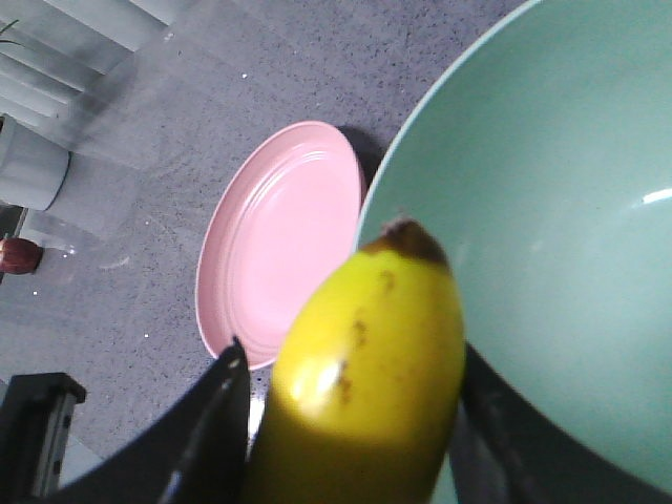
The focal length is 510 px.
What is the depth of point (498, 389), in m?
0.090
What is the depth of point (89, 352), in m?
0.628
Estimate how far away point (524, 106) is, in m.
0.211
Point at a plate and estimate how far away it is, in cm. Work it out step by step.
Location: (284, 225)
Endpoints: (202, 340), (346, 138)
Size in the image = √((346 − 202)² + (340 − 138)²) = 248 px
Real size ≈ 19.8 cm
Distance = focal length × real size ÷ size in the image = 510 × 19.8 ÷ 248 = 40.7 cm
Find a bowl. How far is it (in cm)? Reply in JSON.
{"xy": [530, 160], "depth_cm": 22.5}
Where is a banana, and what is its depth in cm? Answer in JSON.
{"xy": [355, 429], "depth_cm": 8.2}
